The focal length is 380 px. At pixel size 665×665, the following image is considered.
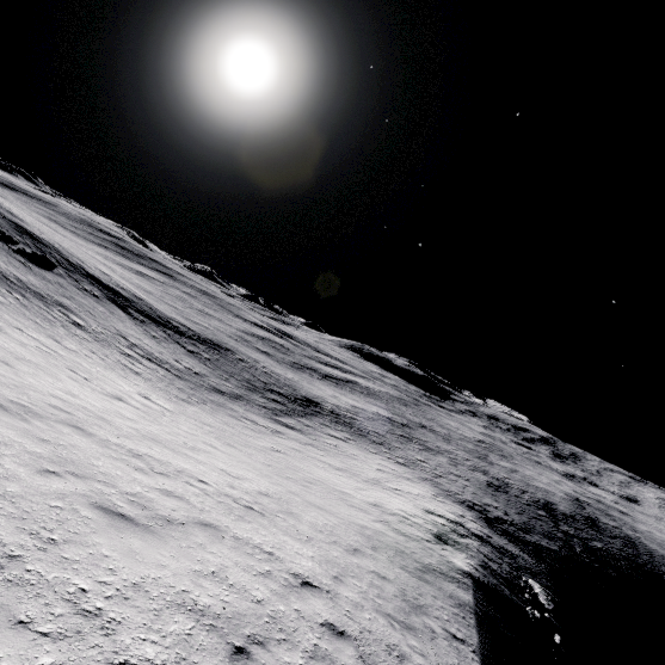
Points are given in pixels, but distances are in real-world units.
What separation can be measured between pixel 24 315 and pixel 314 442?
63.9ft

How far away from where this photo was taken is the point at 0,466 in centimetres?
562

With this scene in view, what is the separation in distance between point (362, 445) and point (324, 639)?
3062 centimetres

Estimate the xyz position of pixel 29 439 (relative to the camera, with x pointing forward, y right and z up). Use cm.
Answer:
(699, -541, -194)

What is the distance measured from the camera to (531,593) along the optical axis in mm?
18702

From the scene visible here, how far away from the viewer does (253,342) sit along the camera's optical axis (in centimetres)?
6827

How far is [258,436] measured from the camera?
2341 centimetres

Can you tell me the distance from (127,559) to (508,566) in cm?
2450

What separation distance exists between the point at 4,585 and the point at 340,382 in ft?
227

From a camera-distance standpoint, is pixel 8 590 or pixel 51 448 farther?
pixel 51 448

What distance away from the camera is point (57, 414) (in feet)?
30.0

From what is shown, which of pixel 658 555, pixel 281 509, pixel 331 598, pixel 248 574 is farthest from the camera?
pixel 658 555

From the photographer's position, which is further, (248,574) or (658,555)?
(658,555)

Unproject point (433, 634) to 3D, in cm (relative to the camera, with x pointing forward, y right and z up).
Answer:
(840, 231, -689)

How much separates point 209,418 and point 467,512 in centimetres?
2175

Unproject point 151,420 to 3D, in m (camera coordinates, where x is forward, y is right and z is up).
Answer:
(13.92, -6.51, -3.22)

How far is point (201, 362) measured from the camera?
36609 millimetres

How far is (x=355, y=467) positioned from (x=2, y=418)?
22.7 meters

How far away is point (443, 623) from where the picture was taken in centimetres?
929

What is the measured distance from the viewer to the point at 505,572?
21.0 m

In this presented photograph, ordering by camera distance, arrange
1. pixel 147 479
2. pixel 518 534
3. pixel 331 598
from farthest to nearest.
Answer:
pixel 518 534 → pixel 147 479 → pixel 331 598

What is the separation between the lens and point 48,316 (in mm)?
22334

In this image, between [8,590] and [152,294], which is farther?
[152,294]
